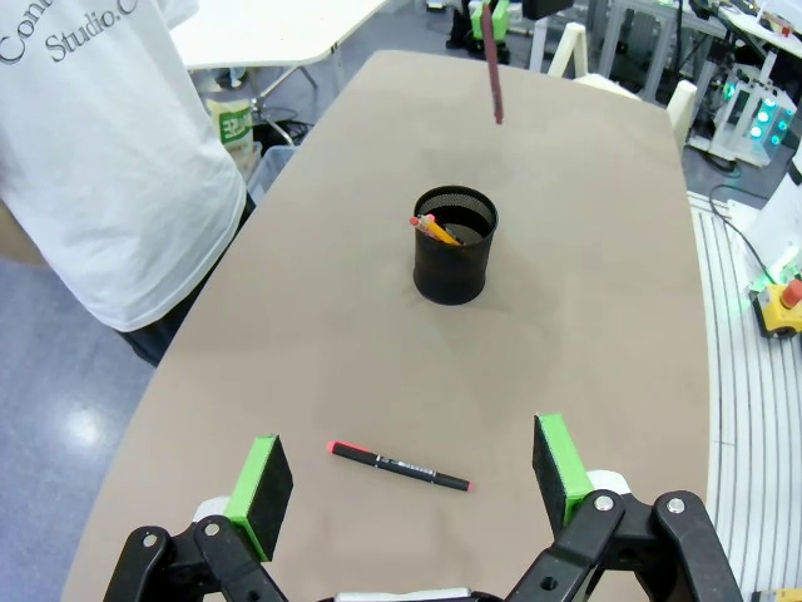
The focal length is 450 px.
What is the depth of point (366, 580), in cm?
34.6
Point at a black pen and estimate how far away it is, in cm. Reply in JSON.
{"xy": [338, 448], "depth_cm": 40.4}
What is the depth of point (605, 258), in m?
0.528
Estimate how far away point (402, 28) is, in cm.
293.4
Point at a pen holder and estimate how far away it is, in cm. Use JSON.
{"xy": [449, 270], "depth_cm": 44.8}
